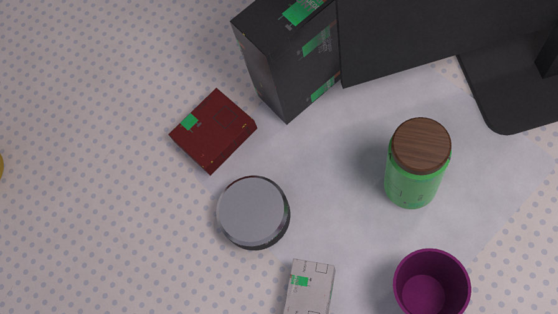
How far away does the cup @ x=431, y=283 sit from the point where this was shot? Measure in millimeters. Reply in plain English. From the lens, the cup @ x=431, y=283 is about 650 mm away.
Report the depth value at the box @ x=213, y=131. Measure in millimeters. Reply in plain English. In this image, the depth of the box @ x=213, y=131 is roughly 723 mm.
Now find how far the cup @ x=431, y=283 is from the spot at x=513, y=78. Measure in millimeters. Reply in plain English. As the crow flies, the spot at x=513, y=78 to the cup @ x=431, y=283 is 272 mm.
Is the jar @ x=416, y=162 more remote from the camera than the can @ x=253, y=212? no
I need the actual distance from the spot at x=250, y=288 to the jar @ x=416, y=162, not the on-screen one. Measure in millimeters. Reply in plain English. Going straight from the spot at x=250, y=288 to the jar @ x=416, y=162 covers 252 mm.
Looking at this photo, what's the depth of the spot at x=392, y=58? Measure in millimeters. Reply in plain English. The photo places the spot at x=392, y=58 at a depth of 617 mm.
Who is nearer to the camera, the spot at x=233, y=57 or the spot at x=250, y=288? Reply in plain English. Depth-wise, of the spot at x=233, y=57 and the spot at x=250, y=288, the nearer is the spot at x=250, y=288.
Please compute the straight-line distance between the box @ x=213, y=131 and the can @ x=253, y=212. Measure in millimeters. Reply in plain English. A straight line from the box @ x=213, y=131 to the can @ x=253, y=212 would be 121 mm long.
